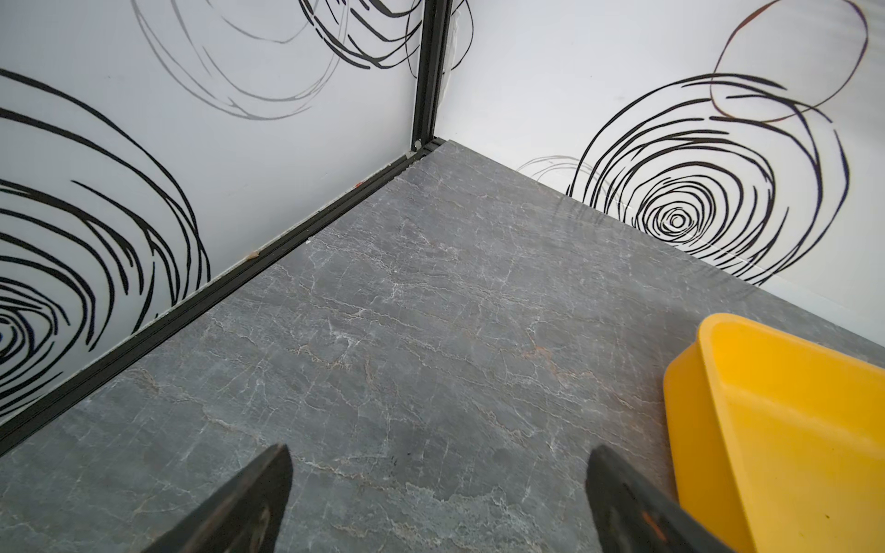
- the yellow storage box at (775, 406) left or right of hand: Right
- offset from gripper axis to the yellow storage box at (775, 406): Right by 12.5 inches; down by 5.6 inches
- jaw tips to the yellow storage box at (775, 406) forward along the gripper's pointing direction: 5.8 inches
